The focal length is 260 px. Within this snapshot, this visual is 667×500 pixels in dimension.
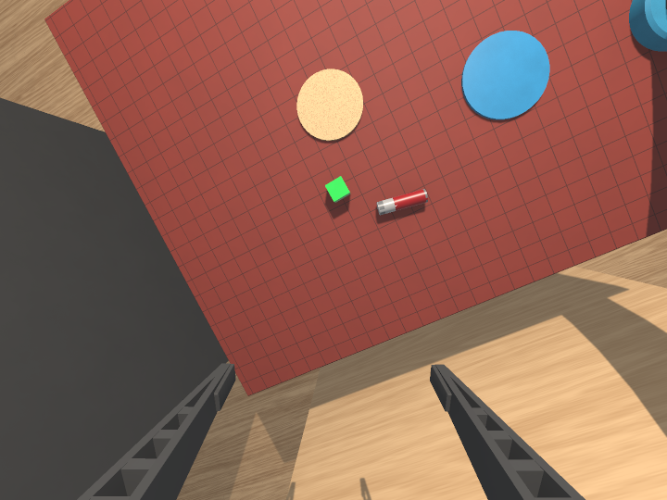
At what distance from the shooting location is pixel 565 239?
1.119ft

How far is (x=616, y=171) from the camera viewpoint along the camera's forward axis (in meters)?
0.324

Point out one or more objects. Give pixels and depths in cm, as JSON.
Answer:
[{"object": "cube", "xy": [337, 189], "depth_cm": 33.8}, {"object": "coaster", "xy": [330, 105], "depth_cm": 34.5}, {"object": "battery", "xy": [402, 202], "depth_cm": 33.8}]

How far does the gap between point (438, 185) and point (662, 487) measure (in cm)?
37.3

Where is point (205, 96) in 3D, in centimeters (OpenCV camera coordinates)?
(-18.2, -21.7, 36.4)

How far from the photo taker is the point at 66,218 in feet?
1.547

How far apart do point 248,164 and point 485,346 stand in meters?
0.571

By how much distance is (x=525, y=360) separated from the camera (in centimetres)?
45.6

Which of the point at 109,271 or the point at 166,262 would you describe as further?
the point at 166,262

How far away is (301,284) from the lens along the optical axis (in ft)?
1.268

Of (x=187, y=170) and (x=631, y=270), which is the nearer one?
(x=187, y=170)

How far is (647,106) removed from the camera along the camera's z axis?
0.312 metres

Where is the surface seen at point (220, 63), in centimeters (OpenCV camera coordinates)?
(-15.6, -25.8, 35.6)

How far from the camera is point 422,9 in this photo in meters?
0.322

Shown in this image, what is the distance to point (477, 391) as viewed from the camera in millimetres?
442

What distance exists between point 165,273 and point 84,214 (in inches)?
7.59

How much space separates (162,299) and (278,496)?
66.83 inches

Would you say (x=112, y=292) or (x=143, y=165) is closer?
(x=143, y=165)
